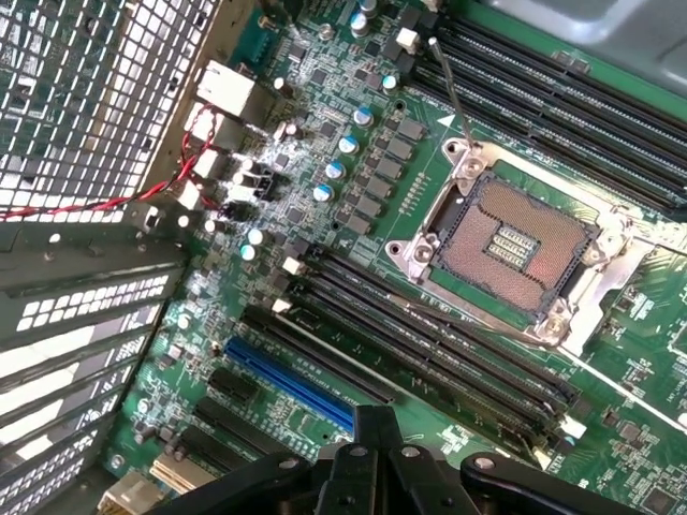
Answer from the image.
The camera sees the point at column 587, row 108 at a depth of 18.7cm.
The point at column 439, row 181 and the point at column 364, row 271 sit about 5.7cm from each other.
The z-distance from the camera to the point at column 439, row 181 is 20.6cm.
Given the point at column 122, row 107 and the point at column 385, row 359, the farther one from the lens is the point at column 385, row 359.
As far as I can tell, the point at column 364, row 271 is 21.1cm from the camera.
The straight-line distance between the point at column 587, row 108 and the point at column 385, row 359 is 14.7cm.
The point at column 327, row 88 lies at roughly 21.2cm from the camera.
The distance from the camera to the point at column 564, row 148 comes out to 18.9cm.
